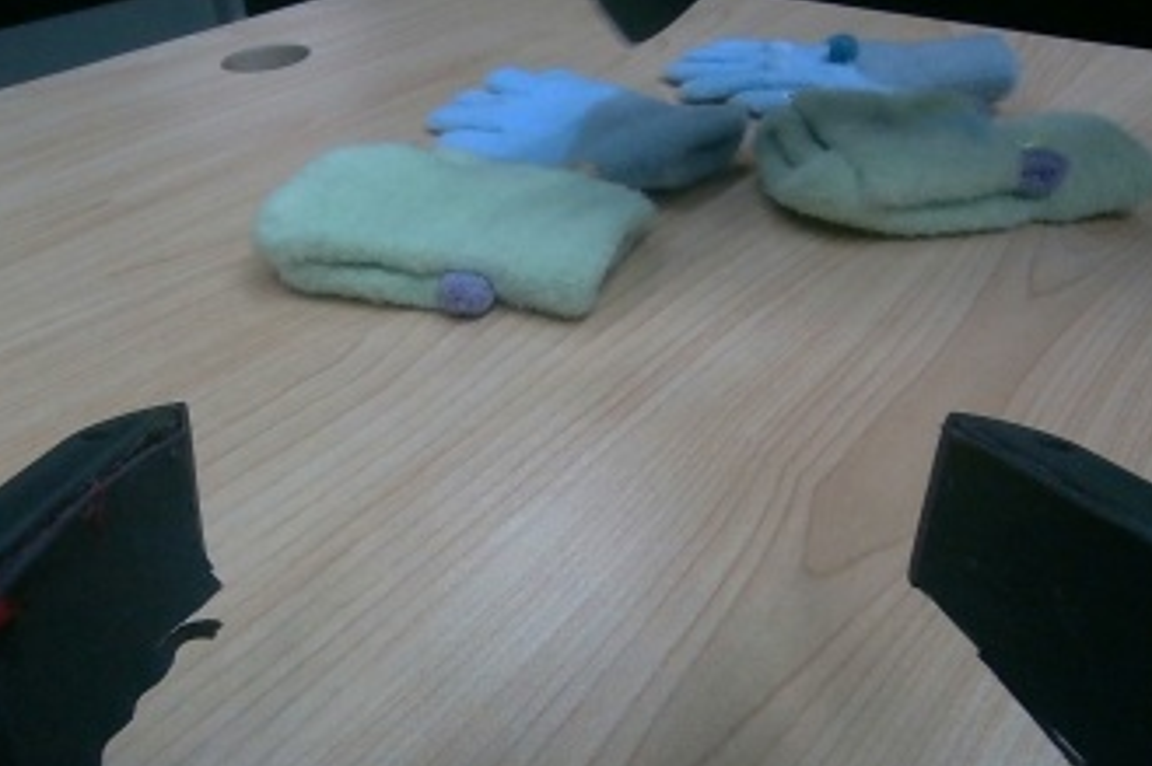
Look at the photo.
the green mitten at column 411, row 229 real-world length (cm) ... 10.7
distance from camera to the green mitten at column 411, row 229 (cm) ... 22.4
